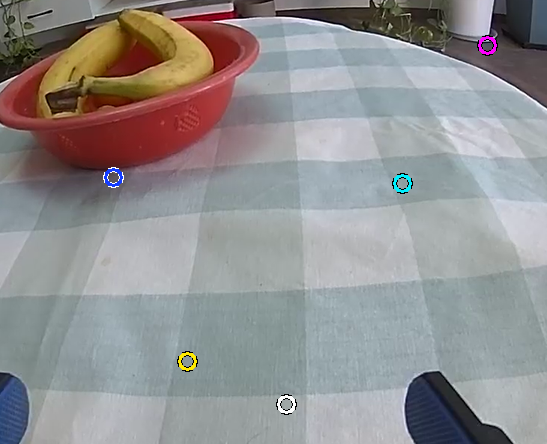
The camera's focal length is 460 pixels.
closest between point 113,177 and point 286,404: point 286,404
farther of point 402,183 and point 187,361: point 402,183
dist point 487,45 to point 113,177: 212.2 cm
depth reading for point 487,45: 189.0 cm
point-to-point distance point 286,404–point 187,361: 4.3 cm
